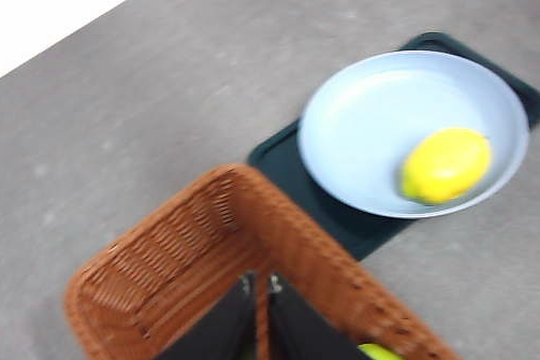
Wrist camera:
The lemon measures 7.6 cm across.
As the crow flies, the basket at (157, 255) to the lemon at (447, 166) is 26.2 cm.
